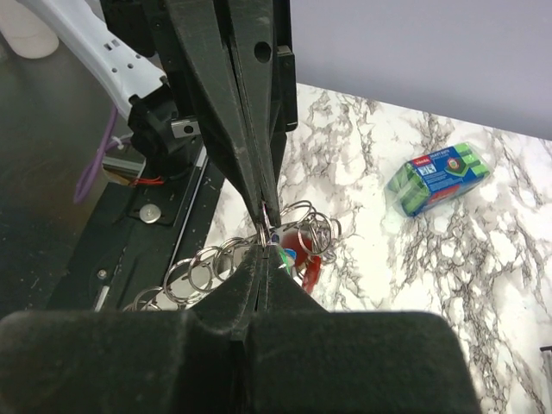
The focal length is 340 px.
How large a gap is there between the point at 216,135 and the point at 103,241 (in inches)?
13.74

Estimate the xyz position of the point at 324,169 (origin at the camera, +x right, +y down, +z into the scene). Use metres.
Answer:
(0.077, -0.065, 0.564)

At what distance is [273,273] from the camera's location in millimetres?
108

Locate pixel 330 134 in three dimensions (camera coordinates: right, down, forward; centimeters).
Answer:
(9.3, -13.1, 60.2)

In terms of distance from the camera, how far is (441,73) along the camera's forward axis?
63.2 centimetres

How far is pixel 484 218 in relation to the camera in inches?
21.87

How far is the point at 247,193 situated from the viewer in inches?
6.26

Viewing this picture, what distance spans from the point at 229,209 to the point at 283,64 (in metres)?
0.34

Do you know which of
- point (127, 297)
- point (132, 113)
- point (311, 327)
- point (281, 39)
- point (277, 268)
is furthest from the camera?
point (127, 297)

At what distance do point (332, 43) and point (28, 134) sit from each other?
0.53 m

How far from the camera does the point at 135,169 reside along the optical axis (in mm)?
513

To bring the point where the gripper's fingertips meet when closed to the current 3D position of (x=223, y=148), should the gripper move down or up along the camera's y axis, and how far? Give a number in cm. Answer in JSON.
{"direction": "up", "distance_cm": 5.3}

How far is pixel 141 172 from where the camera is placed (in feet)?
1.66

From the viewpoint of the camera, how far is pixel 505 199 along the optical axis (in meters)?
0.58

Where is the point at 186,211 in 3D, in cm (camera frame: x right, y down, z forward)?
(-13.4, 0.4, 49.5)

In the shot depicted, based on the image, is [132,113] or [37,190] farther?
[37,190]

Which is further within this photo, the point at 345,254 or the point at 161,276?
the point at 345,254

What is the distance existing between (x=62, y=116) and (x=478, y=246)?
2.294ft

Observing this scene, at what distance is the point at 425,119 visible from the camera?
0.65 m

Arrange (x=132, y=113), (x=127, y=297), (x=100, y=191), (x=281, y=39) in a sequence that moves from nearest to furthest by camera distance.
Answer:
1. (x=281, y=39)
2. (x=132, y=113)
3. (x=127, y=297)
4. (x=100, y=191)

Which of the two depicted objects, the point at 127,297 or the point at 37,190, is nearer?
the point at 127,297

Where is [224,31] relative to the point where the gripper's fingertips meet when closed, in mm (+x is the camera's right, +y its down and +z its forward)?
(-19, -102, 7)

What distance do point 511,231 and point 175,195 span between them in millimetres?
539

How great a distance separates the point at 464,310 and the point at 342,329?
1.730 ft

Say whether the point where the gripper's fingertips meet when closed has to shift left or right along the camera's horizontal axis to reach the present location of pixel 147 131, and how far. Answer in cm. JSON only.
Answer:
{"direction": "left", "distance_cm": 14.9}

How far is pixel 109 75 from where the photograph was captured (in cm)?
38.2

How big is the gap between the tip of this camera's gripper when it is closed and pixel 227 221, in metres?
0.35
